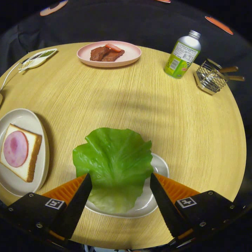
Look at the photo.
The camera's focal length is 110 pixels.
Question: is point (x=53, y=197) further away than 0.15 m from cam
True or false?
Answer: False

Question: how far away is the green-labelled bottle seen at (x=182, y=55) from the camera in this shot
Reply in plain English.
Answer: The distance between the lens and the green-labelled bottle seen at (x=182, y=55) is 0.202 m.

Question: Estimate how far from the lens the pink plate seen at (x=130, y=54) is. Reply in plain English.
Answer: The camera depth at the pink plate seen at (x=130, y=54) is 0.310 m.

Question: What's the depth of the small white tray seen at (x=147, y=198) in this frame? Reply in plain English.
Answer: From the lens, the small white tray seen at (x=147, y=198) is about 0.150 m away.

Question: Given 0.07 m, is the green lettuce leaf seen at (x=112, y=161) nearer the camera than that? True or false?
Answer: False

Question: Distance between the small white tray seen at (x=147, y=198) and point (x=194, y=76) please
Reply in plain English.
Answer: The small white tray seen at (x=147, y=198) and point (x=194, y=76) are 0.424 m apart.

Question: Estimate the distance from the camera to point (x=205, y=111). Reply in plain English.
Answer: In this image, the depth of point (x=205, y=111) is roughly 0.246 m.

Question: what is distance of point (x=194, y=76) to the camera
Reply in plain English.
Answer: In camera coordinates, point (x=194, y=76) has a depth of 0.314 m.

